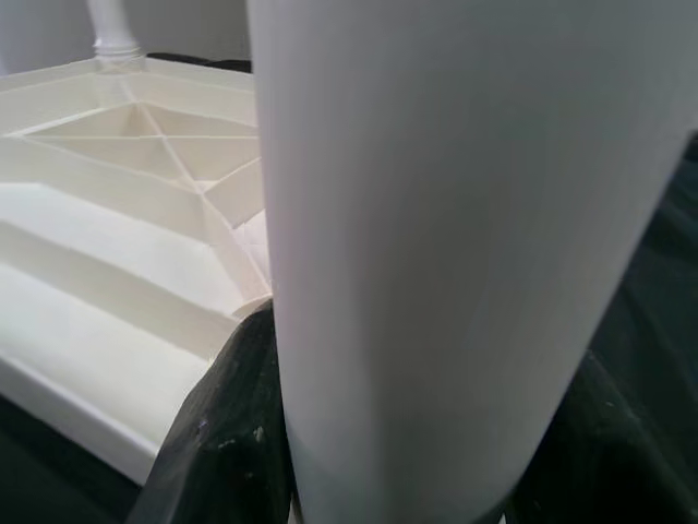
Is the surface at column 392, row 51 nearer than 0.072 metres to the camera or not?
yep
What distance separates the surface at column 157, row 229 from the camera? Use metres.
0.233 metres
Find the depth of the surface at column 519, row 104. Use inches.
1.6 inches
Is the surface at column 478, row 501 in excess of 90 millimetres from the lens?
nope
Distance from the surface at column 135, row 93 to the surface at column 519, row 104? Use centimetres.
42.9 centimetres
